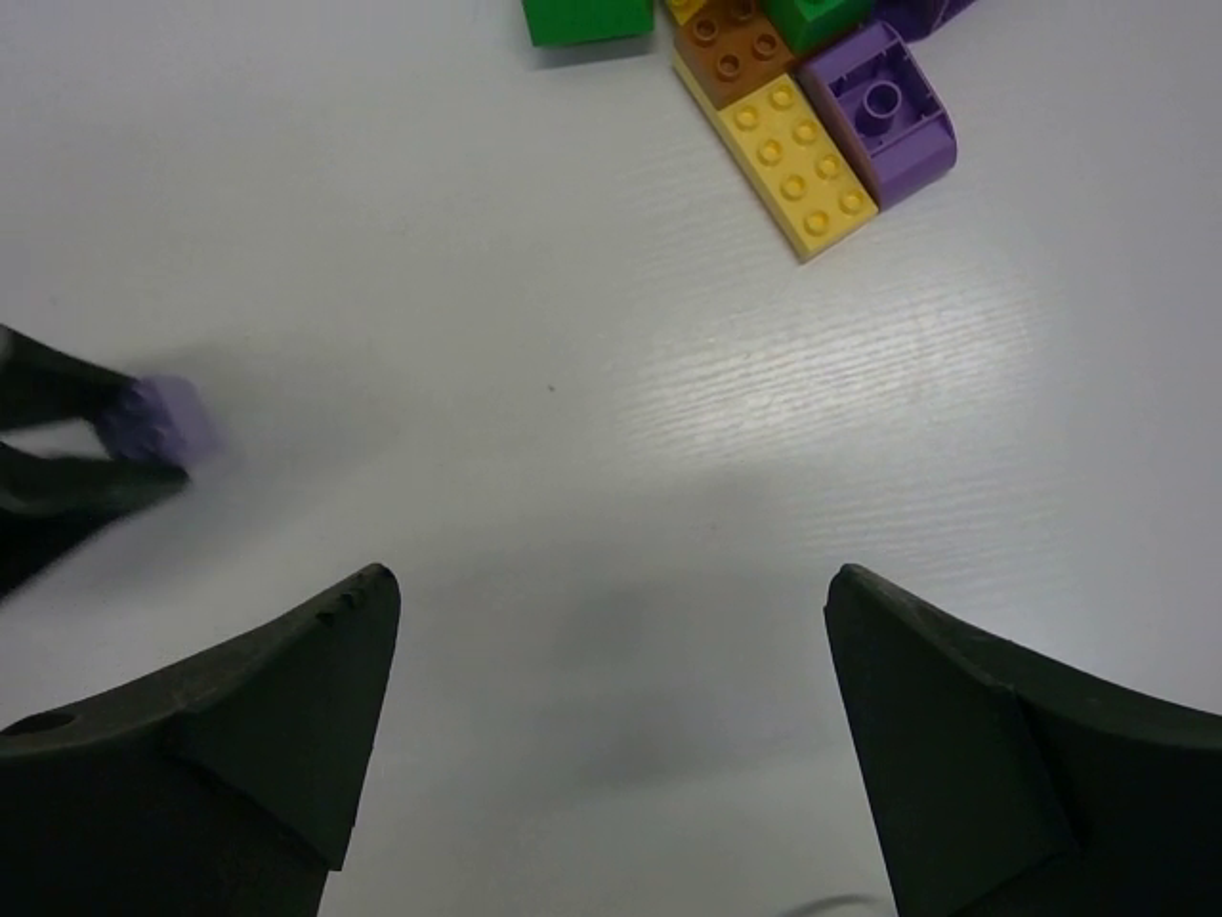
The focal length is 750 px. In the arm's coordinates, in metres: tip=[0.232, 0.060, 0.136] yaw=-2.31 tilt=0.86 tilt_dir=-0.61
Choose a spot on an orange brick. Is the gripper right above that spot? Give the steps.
Orange brick: pixel (732, 48)
Spot straight below the gripper: (671, 526)
Offset right in the picture ~ 0.025 m
Offset up in the picture ~ 0.174 m
Picture right, in the arm's axes = (cos(yaw), sin(yaw)) = (cos(-2.31), sin(-2.31)) = (-0.674, -0.739)
Picture up, in the arm's axes = (-sin(yaw), cos(yaw)) = (0.739, -0.674)
Move = offset right * picture right + offset up * picture up = 0.025 * (-0.674, -0.739) + 0.174 * (0.739, -0.674) = (0.112, -0.136) m
Target = tip + move = (0.232, 0.060) + (0.112, -0.136) = (0.344, -0.076) m
Length of the move = sqrt(0.112**2 + (-0.136)**2) = 0.176 m
Lined up (within 0.02 m)? 0.176 >= 0.02, so no
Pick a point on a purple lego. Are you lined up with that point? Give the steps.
Purple lego: pixel (875, 104)
Spot straight below the gripper: (671, 526)
Offset right in the picture ~ 0.077 m
Offset up in the picture ~ 0.154 m
Picture right, in the arm's axes = (cos(yaw), sin(yaw)) = (cos(-2.31), sin(-2.31)) = (-0.674, -0.739)
Picture up, in the arm's axes = (-sin(yaw), cos(yaw)) = (0.739, -0.674)
Move = offset right * picture right + offset up * picture up = 0.077 * (-0.674, -0.739) + 0.154 * (0.739, -0.674) = (0.062, -0.161) m
Target = tip + move = (0.232, 0.060) + (0.062, -0.161) = (0.294, -0.101) m
Length of the move = sqrt(0.062**2 + (-0.161)**2) = 0.173 m
Lined up (within 0.02 m)? 0.173 >= 0.02, so no
